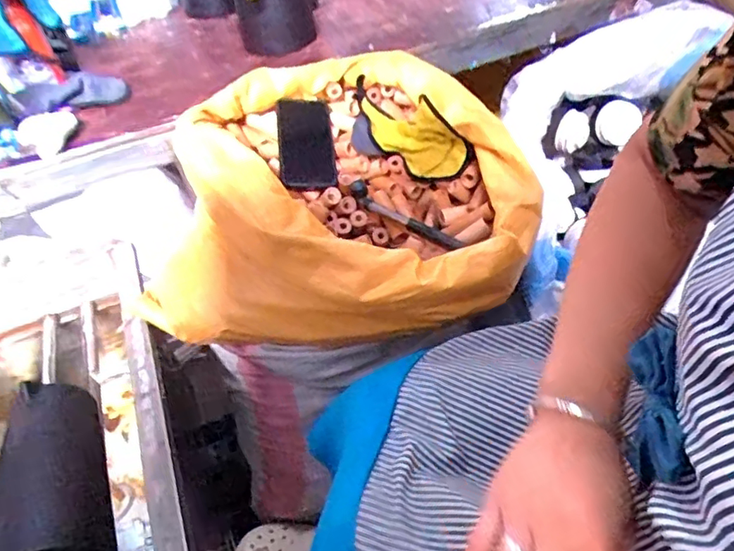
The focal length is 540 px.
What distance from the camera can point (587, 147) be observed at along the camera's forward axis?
89.9 cm

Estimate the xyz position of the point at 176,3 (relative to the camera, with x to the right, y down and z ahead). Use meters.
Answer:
(-0.370, -0.529, 1.056)

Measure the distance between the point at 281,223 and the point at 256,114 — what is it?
258mm

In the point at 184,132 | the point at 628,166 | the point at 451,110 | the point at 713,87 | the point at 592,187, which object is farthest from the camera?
the point at 592,187

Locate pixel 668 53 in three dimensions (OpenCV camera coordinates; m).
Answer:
(0.446, -0.328, 0.803)

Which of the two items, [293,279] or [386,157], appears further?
[386,157]

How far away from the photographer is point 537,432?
0.373 m

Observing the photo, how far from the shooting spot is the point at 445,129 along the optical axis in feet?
2.284

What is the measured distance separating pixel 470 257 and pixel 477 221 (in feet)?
0.364

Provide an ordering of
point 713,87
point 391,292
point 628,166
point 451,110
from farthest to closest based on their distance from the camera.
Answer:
1. point 451,110
2. point 391,292
3. point 628,166
4. point 713,87

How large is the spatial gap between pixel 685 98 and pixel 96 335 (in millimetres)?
881

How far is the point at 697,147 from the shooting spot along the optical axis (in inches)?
13.72

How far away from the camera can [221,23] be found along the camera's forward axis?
3.174ft

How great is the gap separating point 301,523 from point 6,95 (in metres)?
0.836

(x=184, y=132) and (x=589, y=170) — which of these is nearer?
(x=184, y=132)

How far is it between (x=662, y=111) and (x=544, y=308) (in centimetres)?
41.4

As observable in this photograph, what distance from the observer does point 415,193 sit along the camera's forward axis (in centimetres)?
76.7

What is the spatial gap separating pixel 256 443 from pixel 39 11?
2.616ft

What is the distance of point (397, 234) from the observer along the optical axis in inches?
27.89

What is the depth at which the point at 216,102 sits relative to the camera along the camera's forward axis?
2.408 ft

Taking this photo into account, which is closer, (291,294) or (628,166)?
(628,166)

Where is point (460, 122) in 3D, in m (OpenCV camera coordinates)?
(0.120, -0.196, 0.696)

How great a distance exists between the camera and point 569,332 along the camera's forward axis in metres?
0.399
